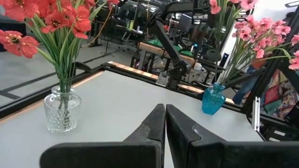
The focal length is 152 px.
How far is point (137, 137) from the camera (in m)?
0.06
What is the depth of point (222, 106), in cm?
71.9
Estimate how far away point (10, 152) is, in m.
0.27
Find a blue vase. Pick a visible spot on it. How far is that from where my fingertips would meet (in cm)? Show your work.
Where the fingertips would meet: at (164, 112), depth ≈ 11.0 cm
Blue vase: at (213, 99), depth ≈ 59.5 cm
Forward = object depth - fingertip depth = 59.5 - 11.0 = 48.5 cm
Right of the fingertips ≈ 23.5 cm
Down from the fingertips ≈ 3.5 cm
Straight-line distance = √(forward² + right² + down²) = √(48.5² + 23.5² + 3.5²) = 54.0 cm
